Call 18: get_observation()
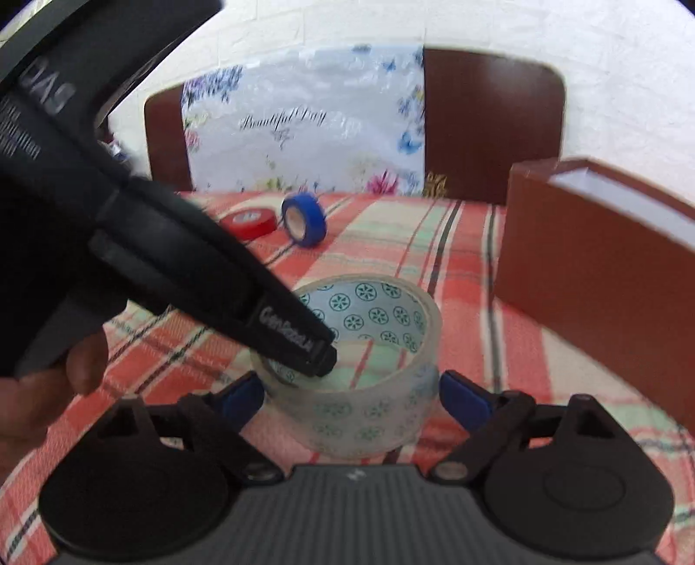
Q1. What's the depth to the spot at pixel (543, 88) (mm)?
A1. About 313 mm.

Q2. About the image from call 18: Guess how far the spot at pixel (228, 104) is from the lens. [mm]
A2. It's about 467 mm away.

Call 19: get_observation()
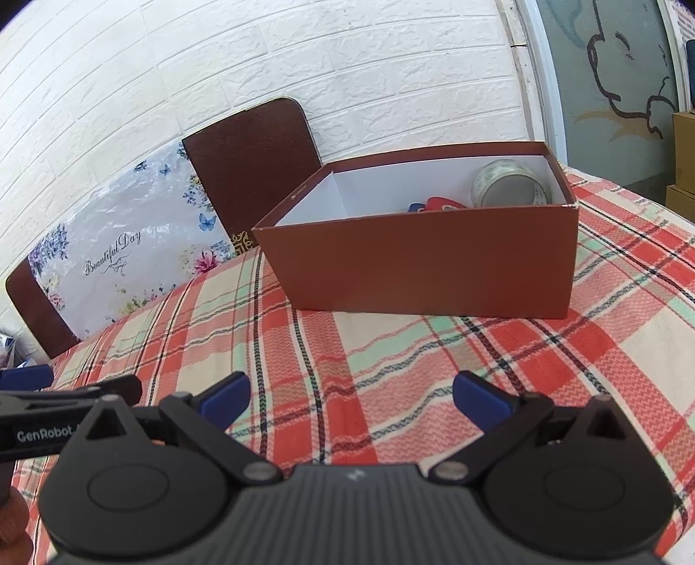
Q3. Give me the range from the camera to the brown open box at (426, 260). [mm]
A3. About 236 mm from the camera.

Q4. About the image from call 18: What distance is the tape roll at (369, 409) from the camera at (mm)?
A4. The camera is 104 mm from the tape roll at (369, 409).

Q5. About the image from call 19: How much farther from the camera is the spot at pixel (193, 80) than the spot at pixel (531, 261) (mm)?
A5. By about 194 mm.

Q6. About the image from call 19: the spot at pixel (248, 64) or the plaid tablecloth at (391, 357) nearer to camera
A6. It's the plaid tablecloth at (391, 357).

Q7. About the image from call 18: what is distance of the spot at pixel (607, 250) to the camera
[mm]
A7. Somewhere near 132 mm.

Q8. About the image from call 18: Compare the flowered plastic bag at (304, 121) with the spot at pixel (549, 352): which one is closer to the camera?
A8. The spot at pixel (549, 352), I think.

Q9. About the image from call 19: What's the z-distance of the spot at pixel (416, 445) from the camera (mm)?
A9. 179 mm.

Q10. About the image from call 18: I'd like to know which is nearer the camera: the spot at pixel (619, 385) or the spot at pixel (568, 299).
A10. The spot at pixel (619, 385), it seems.

